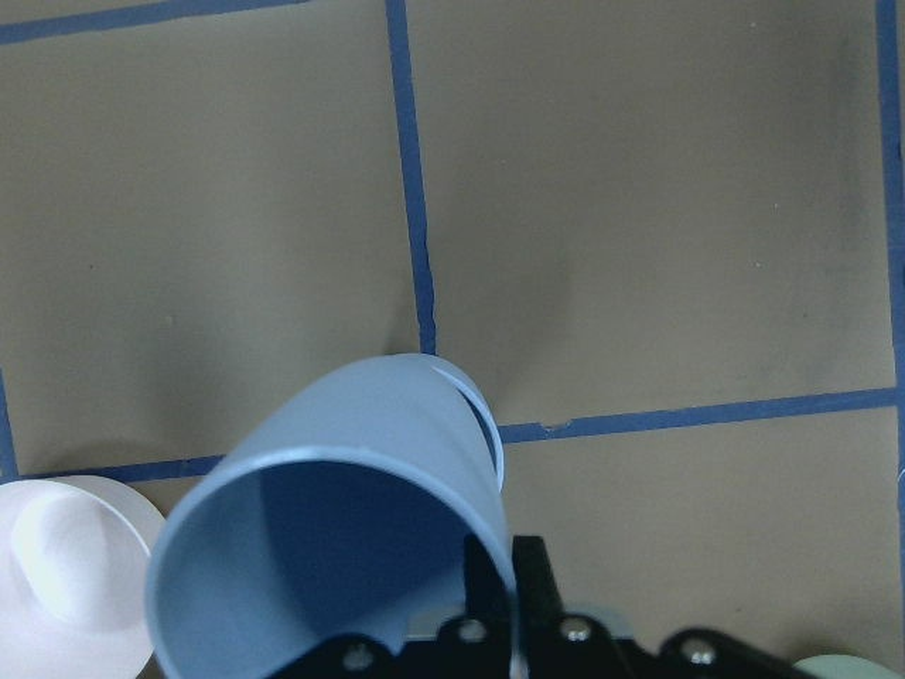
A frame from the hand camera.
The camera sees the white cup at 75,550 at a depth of 363 mm.
